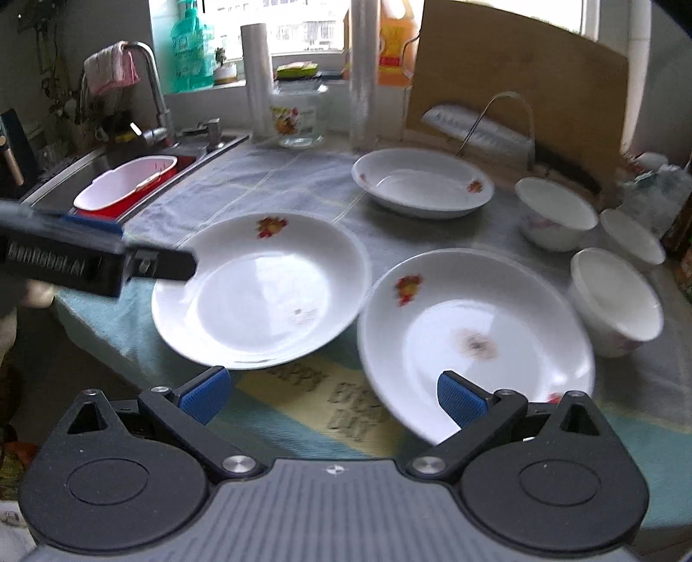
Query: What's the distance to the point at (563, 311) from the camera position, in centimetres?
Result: 22.4
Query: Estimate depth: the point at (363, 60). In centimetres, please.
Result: 41.7
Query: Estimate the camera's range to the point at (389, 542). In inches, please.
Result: 1.5
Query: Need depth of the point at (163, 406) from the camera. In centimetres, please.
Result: 7.7
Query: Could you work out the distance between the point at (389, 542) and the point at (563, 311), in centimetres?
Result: 26.4
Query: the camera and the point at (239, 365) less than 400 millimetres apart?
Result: Yes.
